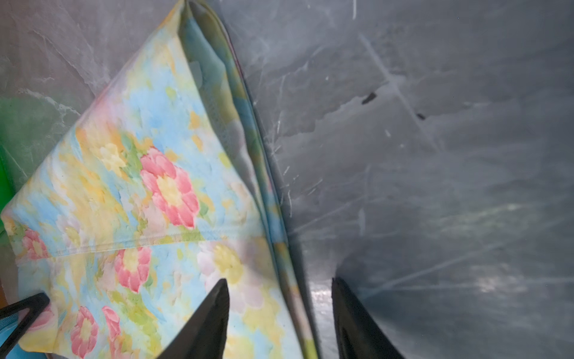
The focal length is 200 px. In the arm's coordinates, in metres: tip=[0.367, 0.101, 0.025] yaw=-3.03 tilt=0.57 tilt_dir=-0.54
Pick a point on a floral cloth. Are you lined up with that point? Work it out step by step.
Floral cloth: at (149, 174)
Going straight down, the gripper lands at: (292, 276)
Error right in the image ≈ -0.099 m
Error up in the image ≈ 0.045 m
Image right, in the arm's axes = (cos(yaw), sin(yaw)) = (cos(-3.03), sin(-3.03)) = (-0.994, -0.111)
Image up, in the arm's axes = (-sin(yaw), cos(yaw)) = (0.111, -0.994)
Move = error right × image right + error up × image up = -0.099 × (-0.994, -0.111) + 0.045 × (0.111, -0.994) = (0.103, -0.034) m
New position = tip + move = (0.367, 0.101) + (0.103, -0.034) = (0.470, 0.067) m
Length of the move = √(0.103² + (-0.034)²) = 0.108 m
Lined up (within 0.02 m)? 0.108 ≥ 0.02, so no
